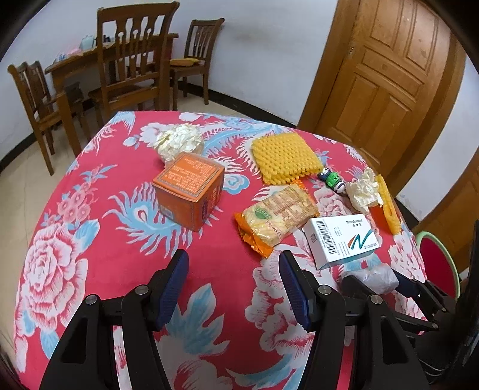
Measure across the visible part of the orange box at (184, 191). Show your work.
Actual size ≈ 6.4 cm
Edge pixels: (168, 218), (205, 158)
Apparent size = √((205 − 168)² + (218 − 158)²) = 70 px
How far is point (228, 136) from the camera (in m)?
0.278
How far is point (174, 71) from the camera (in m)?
1.108
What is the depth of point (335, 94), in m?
1.159
